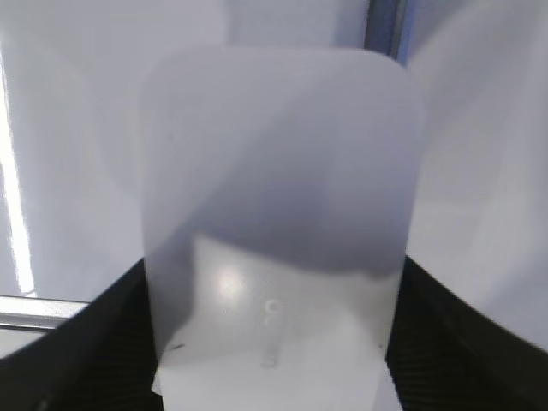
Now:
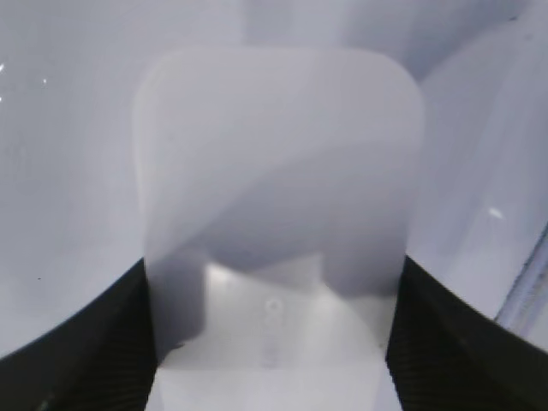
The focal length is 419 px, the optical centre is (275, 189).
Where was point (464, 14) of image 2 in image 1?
out of view
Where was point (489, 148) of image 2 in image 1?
out of view
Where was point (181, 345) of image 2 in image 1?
moved
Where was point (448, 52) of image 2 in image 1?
out of view
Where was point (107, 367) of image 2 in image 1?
on the gripper
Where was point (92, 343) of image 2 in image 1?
on the gripper
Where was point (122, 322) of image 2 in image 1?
on the gripper
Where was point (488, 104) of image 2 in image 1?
out of view
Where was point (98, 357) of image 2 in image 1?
on the gripper
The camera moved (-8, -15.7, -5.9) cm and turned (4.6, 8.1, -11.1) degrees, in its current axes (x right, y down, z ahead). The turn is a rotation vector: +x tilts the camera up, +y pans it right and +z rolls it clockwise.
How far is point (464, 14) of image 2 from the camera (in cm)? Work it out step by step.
In image 1: out of view, so can't triangulate
Depth by eye ≈ 17.5 cm
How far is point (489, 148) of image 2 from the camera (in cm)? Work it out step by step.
In image 1: out of view, so can't triangulate
Depth by eye ≈ 19.5 cm
